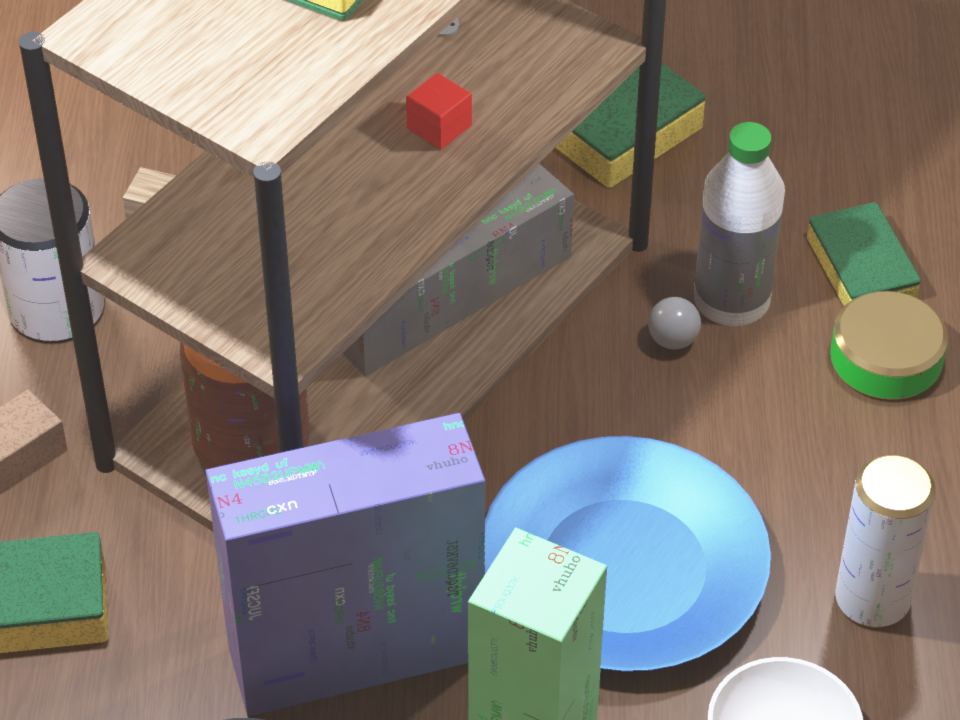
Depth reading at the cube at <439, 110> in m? Around 1.77 m.
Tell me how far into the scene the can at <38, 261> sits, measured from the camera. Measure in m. I'd estimate 1.88 m.
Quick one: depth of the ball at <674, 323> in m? It's about 1.92 m away.
